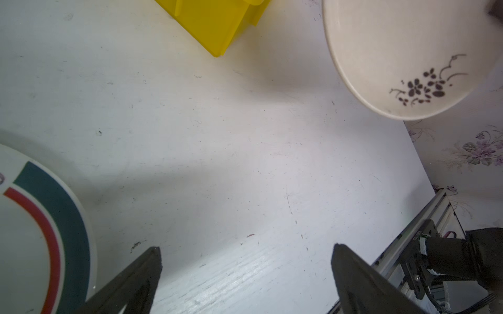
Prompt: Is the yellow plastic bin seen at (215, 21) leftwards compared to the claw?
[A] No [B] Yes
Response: B

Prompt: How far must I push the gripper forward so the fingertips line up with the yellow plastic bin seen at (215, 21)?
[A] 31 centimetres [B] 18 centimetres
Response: B

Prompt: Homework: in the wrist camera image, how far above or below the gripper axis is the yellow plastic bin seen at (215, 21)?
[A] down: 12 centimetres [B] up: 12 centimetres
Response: B

